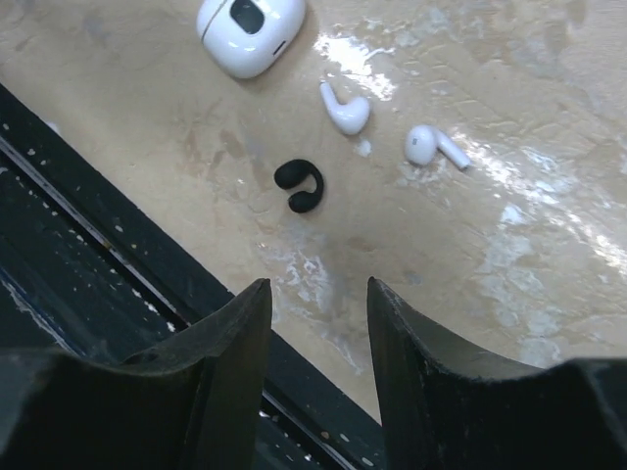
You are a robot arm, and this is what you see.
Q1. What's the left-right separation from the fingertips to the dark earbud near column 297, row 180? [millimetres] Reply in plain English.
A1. Measured left/right from the fingertips, the dark earbud near column 297, row 180 sits 11 mm left.

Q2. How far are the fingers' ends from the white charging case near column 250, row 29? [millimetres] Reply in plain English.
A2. From the end effector fingertips to the white charging case it is 126 mm.

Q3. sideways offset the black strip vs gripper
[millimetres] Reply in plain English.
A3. In the left-right direction, the black strip is displaced from the claw by 147 mm left.

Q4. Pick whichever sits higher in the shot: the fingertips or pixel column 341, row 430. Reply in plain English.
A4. In the shot, the fingertips appear higher than pixel column 341, row 430.

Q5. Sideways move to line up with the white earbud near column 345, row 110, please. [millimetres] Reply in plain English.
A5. The TCP must translate sideways to align with the white earbud near column 345, row 110, by 13 mm right.

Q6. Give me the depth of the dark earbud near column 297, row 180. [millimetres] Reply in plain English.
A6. Relative to the camera, the dark earbud near column 297, row 180 sits at a depth of 197 mm.

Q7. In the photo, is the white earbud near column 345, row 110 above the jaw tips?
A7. Yes.

